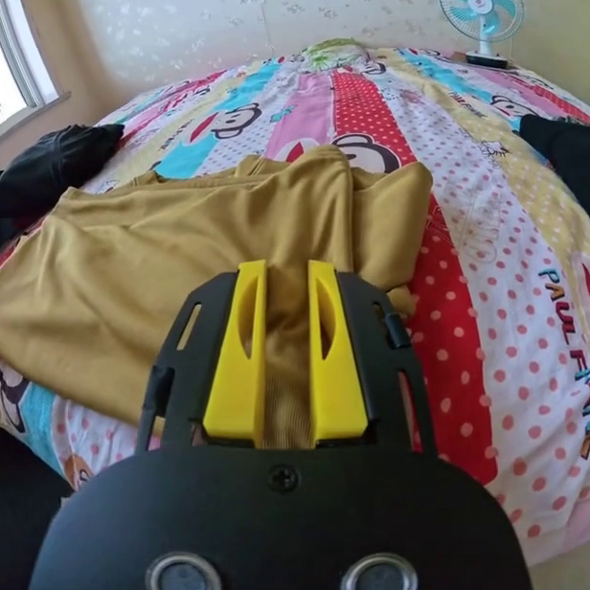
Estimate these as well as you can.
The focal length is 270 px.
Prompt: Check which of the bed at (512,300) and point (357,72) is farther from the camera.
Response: Point (357,72) is farther.

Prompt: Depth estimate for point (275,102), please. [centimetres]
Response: 48 centimetres or so.

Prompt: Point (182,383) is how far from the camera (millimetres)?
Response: 69 millimetres or so.

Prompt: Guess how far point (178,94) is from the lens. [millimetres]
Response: Somewhere near 781 millimetres.

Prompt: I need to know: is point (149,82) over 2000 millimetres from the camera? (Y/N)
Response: N

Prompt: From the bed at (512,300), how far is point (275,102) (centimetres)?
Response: That's roughly 56 centimetres.

